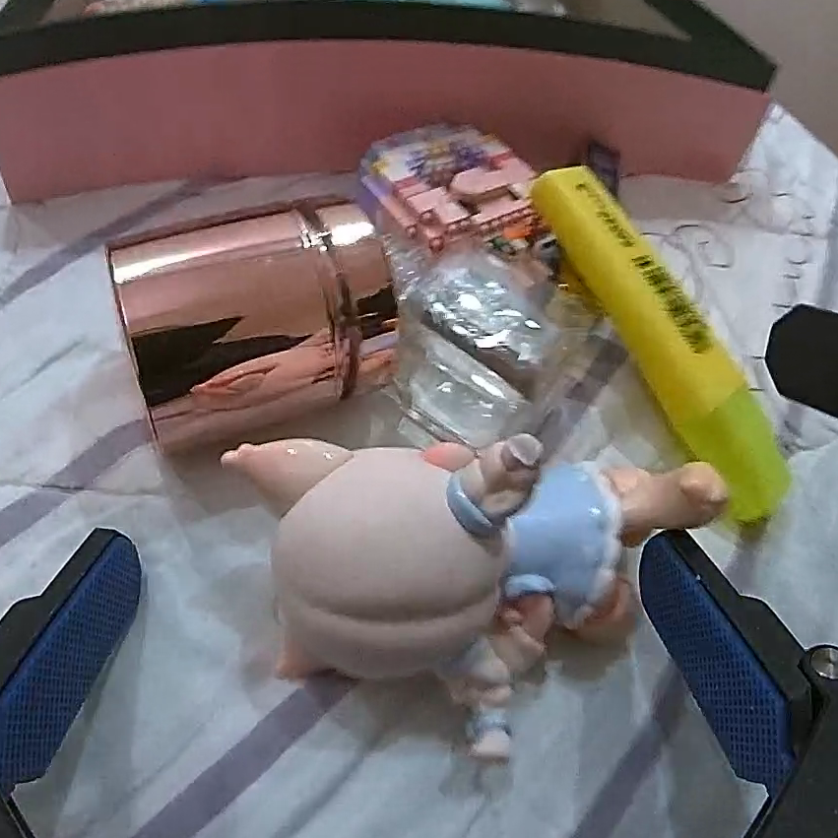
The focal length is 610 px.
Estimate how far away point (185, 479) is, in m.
0.122
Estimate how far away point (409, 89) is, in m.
0.172
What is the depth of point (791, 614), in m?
0.116
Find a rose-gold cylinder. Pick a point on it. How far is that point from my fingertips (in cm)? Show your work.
Where the fingertips would meet: at (383, 517), depth: about 13.1 cm
Rose-gold cylinder: at (259, 318), depth: about 10.8 cm
Forward = object depth - fingertip depth = 10.8 - 13.1 = -2.3 cm
Right of the fingertips: about -2.2 cm
Down from the fingertips: about -4.2 cm
Straight-line distance = sqrt(forward^2 + right^2 + down^2) = sqrt((-2.3)^2 + (-2.2)^2 + (-4.2)^2) = 5.3 cm
